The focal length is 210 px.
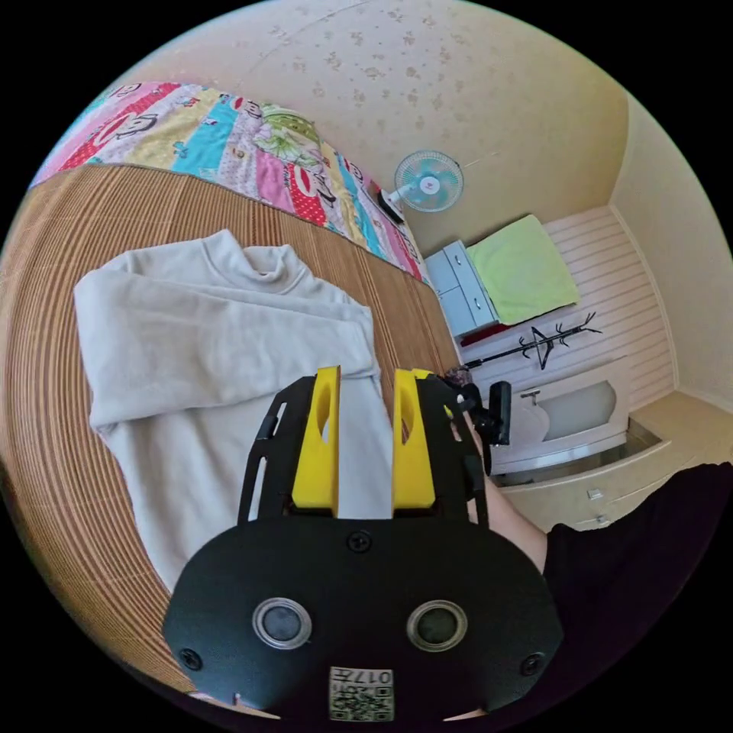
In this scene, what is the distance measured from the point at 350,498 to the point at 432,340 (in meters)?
0.709

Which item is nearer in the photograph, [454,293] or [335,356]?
[335,356]

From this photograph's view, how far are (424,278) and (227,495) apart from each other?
1200mm

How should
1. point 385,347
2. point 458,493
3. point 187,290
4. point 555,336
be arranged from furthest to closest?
point 555,336
point 385,347
point 187,290
point 458,493

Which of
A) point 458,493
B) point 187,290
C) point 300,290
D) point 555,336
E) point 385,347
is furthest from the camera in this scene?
point 555,336

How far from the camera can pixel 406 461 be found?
74 millimetres

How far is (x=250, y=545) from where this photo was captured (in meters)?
0.041

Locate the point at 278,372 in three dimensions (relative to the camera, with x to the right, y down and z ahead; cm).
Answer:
(-13.2, 0.0, 29.1)

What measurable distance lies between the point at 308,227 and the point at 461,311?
6.031 feet

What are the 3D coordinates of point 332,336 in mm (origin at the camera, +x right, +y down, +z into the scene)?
(-70, -68, 390)

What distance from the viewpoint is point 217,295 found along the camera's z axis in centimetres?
24.1

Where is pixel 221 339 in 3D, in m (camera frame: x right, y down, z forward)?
(-0.191, -0.043, 0.235)

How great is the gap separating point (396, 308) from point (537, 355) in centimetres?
214.6

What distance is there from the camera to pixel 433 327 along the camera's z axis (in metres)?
0.925

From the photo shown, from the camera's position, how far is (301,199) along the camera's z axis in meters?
0.476

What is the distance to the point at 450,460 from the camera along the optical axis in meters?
0.073

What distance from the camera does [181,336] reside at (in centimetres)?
18.8

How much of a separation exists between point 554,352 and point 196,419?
2.736 metres

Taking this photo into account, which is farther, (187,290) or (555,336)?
(555,336)

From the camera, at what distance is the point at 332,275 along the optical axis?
1.592ft

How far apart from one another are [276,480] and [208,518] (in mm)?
207

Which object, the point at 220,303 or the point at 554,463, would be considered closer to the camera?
the point at 220,303

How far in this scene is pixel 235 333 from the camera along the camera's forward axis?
25.3 cm
